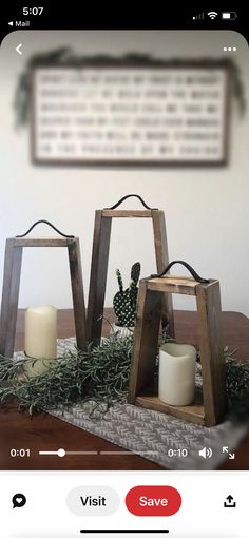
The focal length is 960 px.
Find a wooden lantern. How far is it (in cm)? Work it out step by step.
Location: (208, 346)
Endpoints: (172, 262), (187, 420)
Size in pixels = √((187 − 172)² + (420 − 262)²) = 159 px
Physical size ≈ 33.5 cm
Depth = focal length × physical size ÷ size in pixels = 960 × 33.5 ÷ 159 = 202.3 cm
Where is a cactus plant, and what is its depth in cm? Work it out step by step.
Location: (127, 298)
Endpoints: (122, 326), (136, 262)
Size in pixels = √((136 − 122)² + (326 − 262)²) = 66 px
Physical size ≈ 15.8 cm
Depth = focal length × physical size ÷ size in pixels = 960 × 15.8 ÷ 66 = 229.8 cm
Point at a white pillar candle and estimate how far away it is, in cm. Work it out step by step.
Location: (40, 338)
Endpoints: (38, 373), (42, 306)
Size in pixels = √((42 − 38)² + (373 − 306)²) = 67 px
Physical size ≈ 15.5 cm
Depth = focal length × physical size ÷ size in pixels = 960 × 15.5 ÷ 67 = 222.1 cm
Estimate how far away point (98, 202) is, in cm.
211.5
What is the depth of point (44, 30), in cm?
198.8
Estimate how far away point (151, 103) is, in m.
2.010
